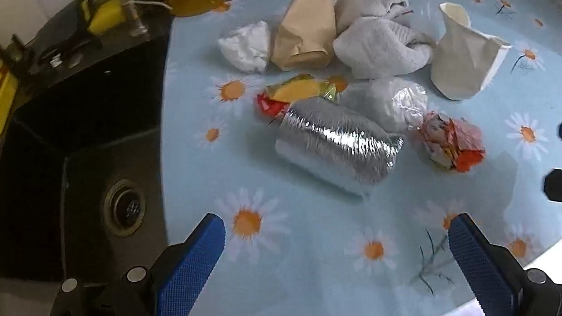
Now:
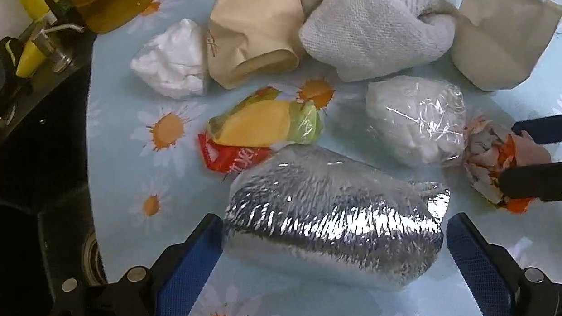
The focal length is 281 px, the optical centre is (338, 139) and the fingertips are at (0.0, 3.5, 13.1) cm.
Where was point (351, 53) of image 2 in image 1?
[361, 58]
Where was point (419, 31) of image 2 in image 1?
[402, 51]
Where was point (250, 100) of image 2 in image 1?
[294, 79]
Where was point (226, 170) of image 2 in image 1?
[274, 116]
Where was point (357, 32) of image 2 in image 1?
[366, 47]
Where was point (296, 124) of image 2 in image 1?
[322, 94]
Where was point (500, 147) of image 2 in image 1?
[444, 128]
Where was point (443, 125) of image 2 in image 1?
[409, 105]
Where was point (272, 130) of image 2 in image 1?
[308, 95]
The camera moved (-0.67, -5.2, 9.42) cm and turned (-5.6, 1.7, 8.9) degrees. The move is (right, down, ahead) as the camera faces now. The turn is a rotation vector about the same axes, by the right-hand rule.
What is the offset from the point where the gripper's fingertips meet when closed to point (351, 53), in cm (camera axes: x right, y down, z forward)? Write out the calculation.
Same point in image 1: (361, 58)
Lens distortion: small
Corrected for the turn = (361, 58) rotated by (5.6, -1.7, -8.9) degrees = (338, 25)
Disparity in y = 25 - 53 = -28 px
Pixels from centre = 25 - 139 = -114 px
Depth = (focal length · move down - pixels from centre · move ahead) / disparity = (281 · (-5.2) - (-114) · 9.42) / (-28) = (-1461.2 - (-1073.88)) / (-28) = -387.32 / (-28) = 13.8 cm
Right of the camera ≈ 0.7 cm
Down from the camera ≈ -4.4 cm
Offset = (right, down, depth) - fingertips = (0.7, -4.4, 13.8) - (0.0, 3.5, 13.1) = (0.7, -7.9, 0.7) cm
Would closing now pinch that exact spot? no
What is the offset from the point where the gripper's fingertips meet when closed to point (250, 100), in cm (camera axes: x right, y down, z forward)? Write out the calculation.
Same point in image 1: (294, 79)
Lens distortion: small
Corrected for the turn = (294, 79) rotated by (5.6, -1.7, -8.9) degrees = (273, 58)
Disparity in y = 58 - 100 = -42 px
Pixels from centre = 58 - 139 = -81 px
Depth = (focal length · move down - pixels from centre · move ahead) / disparity = (281 · (-5.2) - (-81) · 9.42) / (-42) = (-1461.2 - (-763.02)) / (-42) = -698.18 / (-42) = 16.6 cm
Right of the camera ≈ -5.5 cm
Down from the camera ≈ -2.4 cm
Offset = (right, down, depth) - fingertips = (-5.5, -2.4, 16.6) - (0.0, 3.5, 13.1) = (-5.5, -5.9, 3.5) cm
Would closing now pinch that exact spot? no
